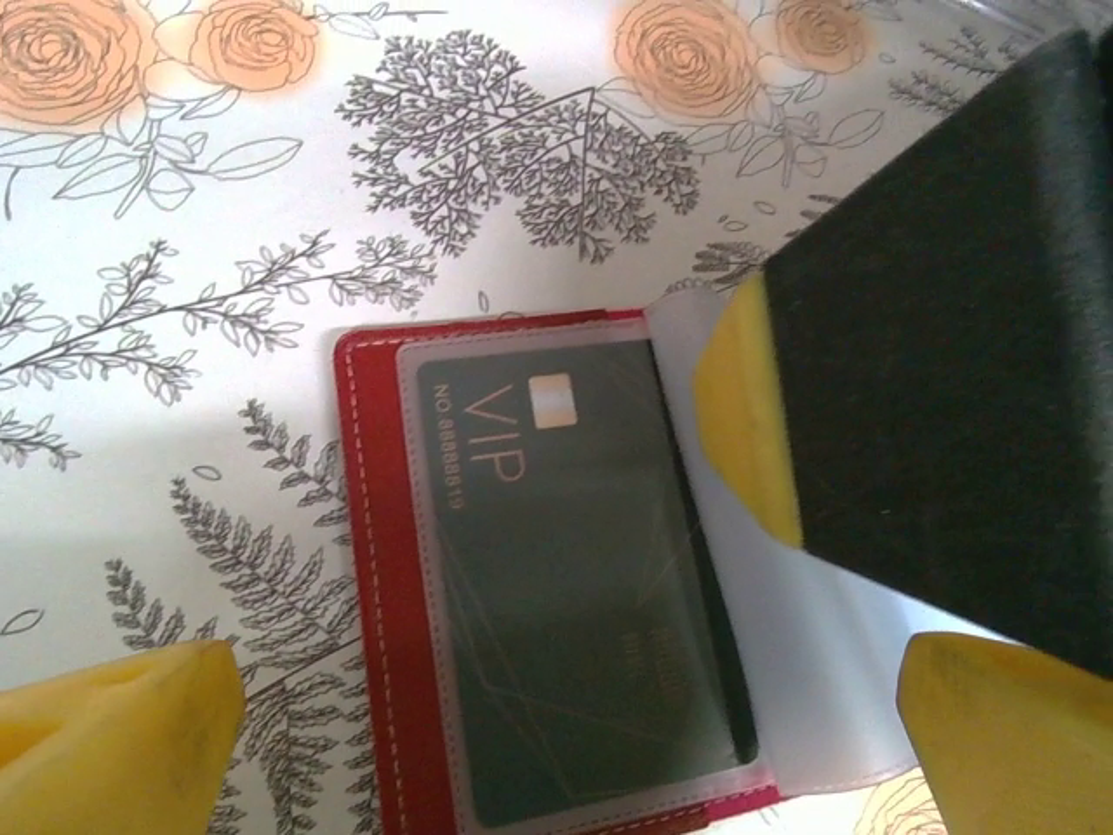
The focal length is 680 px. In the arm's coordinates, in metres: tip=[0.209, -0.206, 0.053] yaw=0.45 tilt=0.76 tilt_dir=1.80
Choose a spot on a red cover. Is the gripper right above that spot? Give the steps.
Red cover: pixel (411, 757)
Spot straight below the gripper: (538, 654)
Offset right in the image ≈ -0.023 m
Offset up in the image ≈ -0.017 m
Image right, in the arm's axes = (cos(yaw), sin(yaw)) = (cos(0.45), sin(0.45)) = (0.900, 0.435)
Image up, in the arm's axes = (-sin(yaw), cos(yaw)) = (-0.435, 0.900)
Move = offset right × image right + offset up × image up = -0.023 × (0.900, 0.435) + (-0.017) × (-0.435, 0.900) = (-0.013, -0.025) m
Goal = tip + move = (0.209, -0.206) + (-0.013, -0.025) = (0.196, -0.231) m
Length of the move = √((-0.013)² + (-0.025)²) = 0.028 m
Lined up (within 0.02 m)? 0.028 ≥ 0.02, so no
